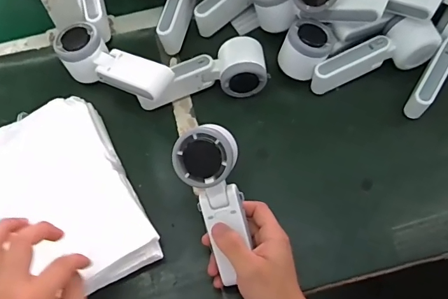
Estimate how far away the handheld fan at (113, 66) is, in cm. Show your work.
Edges: (55, 35), (162, 94)
Physical span ~ 15.4 cm
Apparent span = sqrt((162 - 55)**2 + (94 - 35)**2) = 122 px
Focal length ~ 410 px
Distance = focal length * physical span / apparent span = 410 * 15.4 / 122 = 51.8 cm
